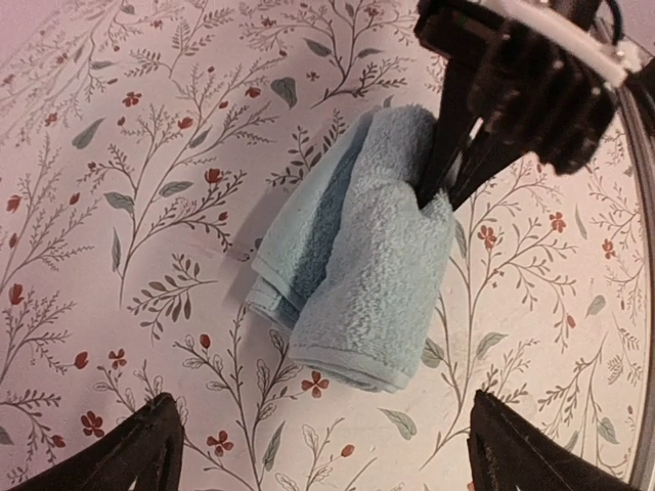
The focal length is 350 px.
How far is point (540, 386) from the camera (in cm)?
18.6
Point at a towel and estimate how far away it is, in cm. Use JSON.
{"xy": [360, 331], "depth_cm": 13.1}
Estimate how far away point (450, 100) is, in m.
0.136
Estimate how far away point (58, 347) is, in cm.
16.6
